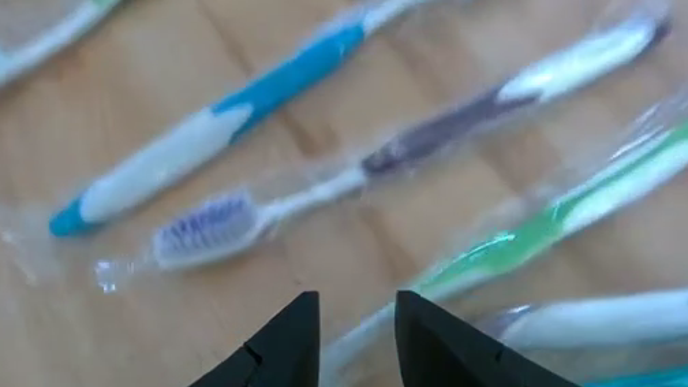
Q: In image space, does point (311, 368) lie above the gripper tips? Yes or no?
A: No
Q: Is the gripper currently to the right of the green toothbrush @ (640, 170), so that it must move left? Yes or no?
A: No
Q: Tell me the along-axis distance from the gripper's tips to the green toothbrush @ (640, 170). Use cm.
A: 3.1 cm
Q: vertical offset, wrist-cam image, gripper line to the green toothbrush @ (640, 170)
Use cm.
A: Up by 2.8 cm
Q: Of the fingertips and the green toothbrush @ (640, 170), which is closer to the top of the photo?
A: The green toothbrush @ (640, 170)
